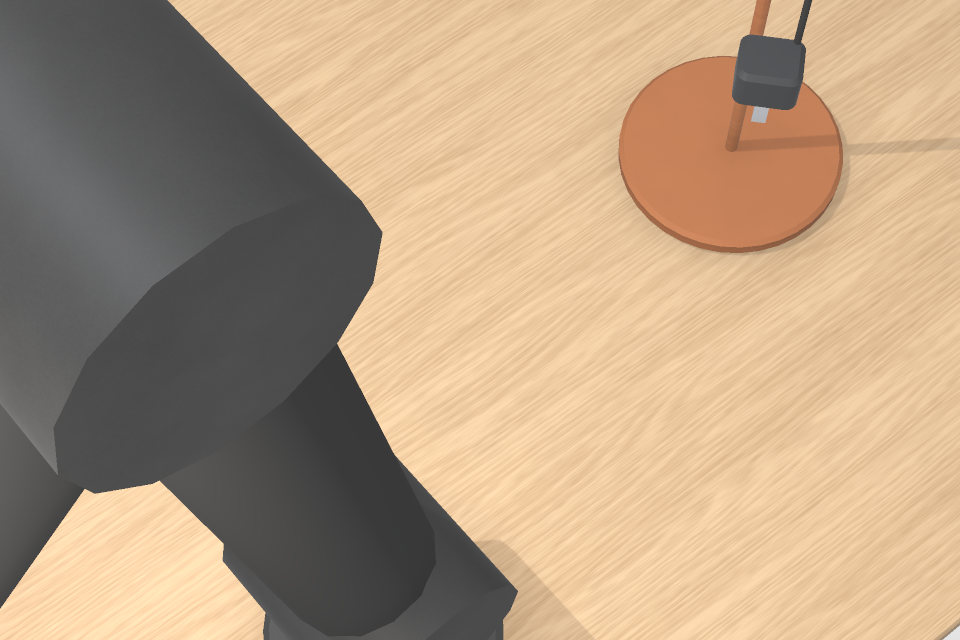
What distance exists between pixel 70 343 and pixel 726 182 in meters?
0.772

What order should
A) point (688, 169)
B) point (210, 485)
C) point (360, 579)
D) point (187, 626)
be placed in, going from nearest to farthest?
point (210, 485) → point (360, 579) → point (187, 626) → point (688, 169)

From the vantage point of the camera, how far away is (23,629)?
3.303 ft

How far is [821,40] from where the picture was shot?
1.180 metres

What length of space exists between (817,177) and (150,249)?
0.786 meters

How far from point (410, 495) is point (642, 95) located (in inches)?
18.56

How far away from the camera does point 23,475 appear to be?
0.461 meters

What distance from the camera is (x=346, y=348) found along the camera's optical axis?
1083mm

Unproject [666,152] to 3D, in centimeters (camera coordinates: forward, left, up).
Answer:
(112.6, -12.5, 11.2)

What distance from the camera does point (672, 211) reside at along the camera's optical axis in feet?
3.631

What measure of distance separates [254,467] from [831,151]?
26.06 inches

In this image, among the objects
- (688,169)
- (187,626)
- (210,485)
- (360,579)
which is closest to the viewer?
(210,485)

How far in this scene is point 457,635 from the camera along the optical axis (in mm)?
852

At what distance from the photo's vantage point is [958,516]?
102.7cm

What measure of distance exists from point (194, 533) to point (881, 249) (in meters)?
0.480

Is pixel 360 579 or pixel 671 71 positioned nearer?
pixel 360 579

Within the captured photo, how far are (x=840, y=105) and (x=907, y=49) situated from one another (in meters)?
0.068

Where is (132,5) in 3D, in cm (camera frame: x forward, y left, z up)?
(44.0, 9.1, 8.2)

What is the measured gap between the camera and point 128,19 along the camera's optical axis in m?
0.434

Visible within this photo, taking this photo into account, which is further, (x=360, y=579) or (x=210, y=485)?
(x=360, y=579)

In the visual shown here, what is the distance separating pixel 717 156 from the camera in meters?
1.124

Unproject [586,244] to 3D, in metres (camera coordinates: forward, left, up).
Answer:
(1.113, -0.071, 0.050)
